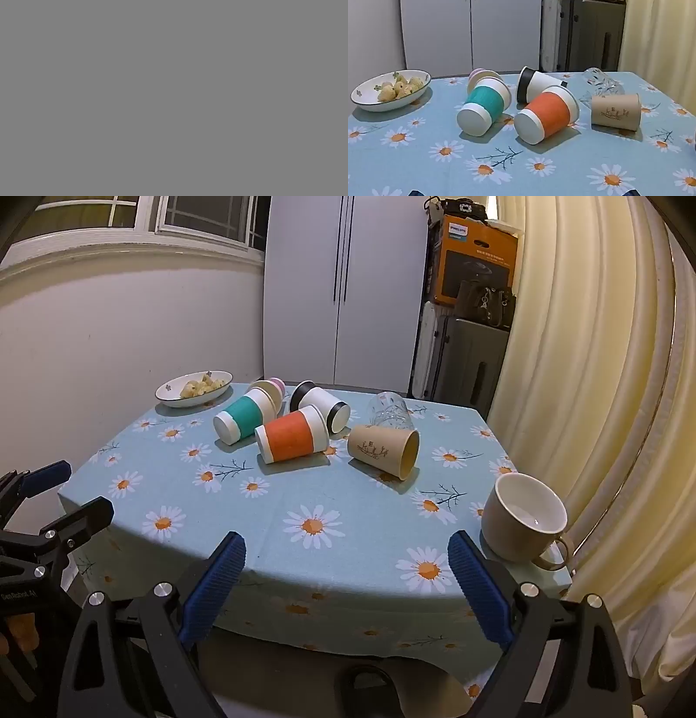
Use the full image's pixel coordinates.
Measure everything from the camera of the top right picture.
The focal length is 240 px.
is the tan paper cup near (615, 111) thinner than 4cm across
Reply YES or NO.
Answer:
NO.
